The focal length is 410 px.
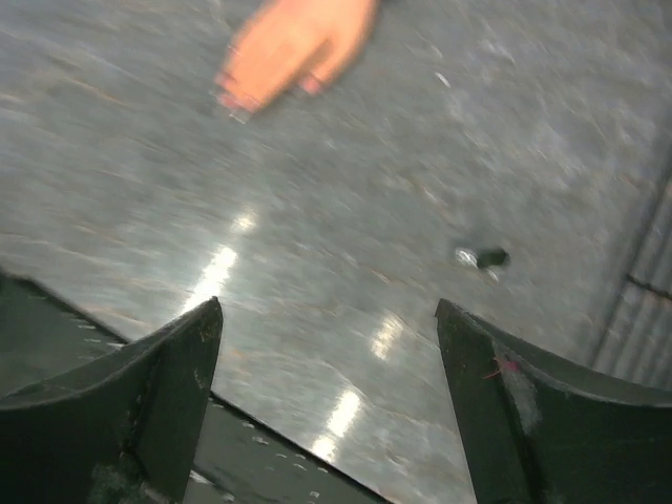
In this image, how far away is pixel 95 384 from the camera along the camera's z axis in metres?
0.08

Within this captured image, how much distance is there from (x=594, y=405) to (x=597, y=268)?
357 millimetres

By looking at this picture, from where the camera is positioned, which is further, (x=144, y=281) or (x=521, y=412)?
(x=144, y=281)

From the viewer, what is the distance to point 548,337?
14.08 inches

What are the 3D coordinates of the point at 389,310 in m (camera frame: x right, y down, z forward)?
(0.048, 0.050, 0.362)

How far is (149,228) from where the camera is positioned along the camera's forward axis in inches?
14.57

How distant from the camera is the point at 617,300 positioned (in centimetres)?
35.7

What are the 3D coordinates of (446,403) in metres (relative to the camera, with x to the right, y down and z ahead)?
(0.098, 0.131, 0.356)

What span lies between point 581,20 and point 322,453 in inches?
17.90

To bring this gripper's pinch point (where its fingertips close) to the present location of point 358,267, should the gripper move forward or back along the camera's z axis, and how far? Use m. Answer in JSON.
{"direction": "forward", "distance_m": 0.215}

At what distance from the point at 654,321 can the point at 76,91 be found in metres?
0.56

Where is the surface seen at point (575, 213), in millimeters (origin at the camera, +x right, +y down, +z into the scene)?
(216, -35, 363)

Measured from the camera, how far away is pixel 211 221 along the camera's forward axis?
1.211ft

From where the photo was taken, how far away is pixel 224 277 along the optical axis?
14.42 inches

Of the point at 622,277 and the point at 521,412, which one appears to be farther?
the point at 622,277

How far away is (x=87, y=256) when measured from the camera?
1.214 feet

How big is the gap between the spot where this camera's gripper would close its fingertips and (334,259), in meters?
0.22

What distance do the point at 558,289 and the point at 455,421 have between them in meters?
0.15

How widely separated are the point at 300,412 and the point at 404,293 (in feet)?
0.45

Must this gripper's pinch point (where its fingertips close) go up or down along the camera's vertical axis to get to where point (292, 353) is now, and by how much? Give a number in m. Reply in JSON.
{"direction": "down", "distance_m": 0.068}

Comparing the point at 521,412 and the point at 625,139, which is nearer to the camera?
the point at 521,412

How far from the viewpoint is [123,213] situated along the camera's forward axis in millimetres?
371

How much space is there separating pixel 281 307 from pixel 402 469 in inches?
6.94

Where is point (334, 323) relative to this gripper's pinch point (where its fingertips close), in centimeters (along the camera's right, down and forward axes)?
(0.2, 4.2, 21.3)

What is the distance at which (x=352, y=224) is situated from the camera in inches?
14.43
